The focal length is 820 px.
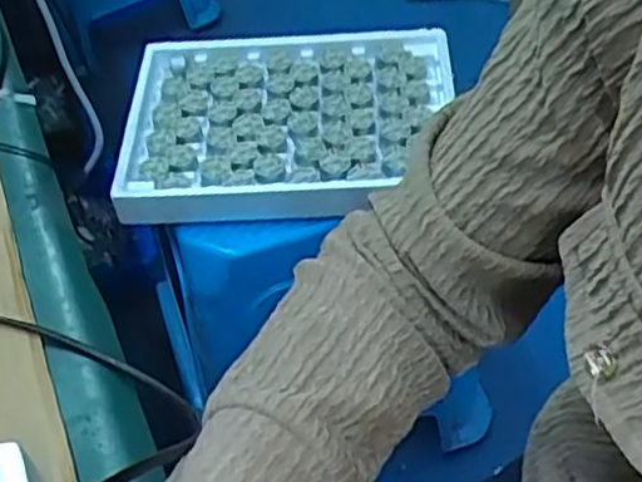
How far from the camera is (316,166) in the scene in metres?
0.823

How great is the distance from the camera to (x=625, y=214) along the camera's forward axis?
263 millimetres

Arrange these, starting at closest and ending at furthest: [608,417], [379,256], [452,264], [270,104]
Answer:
[608,417] < [452,264] < [379,256] < [270,104]

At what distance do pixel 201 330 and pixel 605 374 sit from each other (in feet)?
2.020

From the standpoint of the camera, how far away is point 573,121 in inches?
11.22

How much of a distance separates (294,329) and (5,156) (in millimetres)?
250

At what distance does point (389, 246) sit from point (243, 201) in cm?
43.8

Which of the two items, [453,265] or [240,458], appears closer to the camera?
[240,458]

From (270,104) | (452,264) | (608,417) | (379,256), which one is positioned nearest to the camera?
(608,417)

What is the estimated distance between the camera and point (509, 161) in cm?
31.1

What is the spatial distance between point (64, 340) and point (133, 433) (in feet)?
0.219

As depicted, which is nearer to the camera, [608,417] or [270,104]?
[608,417]

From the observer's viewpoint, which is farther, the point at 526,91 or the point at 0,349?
the point at 0,349

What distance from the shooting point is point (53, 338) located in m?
0.429

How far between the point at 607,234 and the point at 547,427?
0.720 ft

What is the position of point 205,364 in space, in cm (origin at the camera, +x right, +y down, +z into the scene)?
(-12.7, 13.5, 89.1)

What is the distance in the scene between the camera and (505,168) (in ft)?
1.028

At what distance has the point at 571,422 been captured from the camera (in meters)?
0.454

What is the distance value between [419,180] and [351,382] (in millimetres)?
91

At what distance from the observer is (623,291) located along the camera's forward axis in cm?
27.4

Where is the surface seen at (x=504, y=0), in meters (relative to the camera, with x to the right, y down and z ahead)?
(0.413, -0.540, 1.837)

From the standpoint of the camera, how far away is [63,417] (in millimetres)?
399

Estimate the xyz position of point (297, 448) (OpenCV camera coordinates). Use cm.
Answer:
(-0.9, 7.9, 31.0)
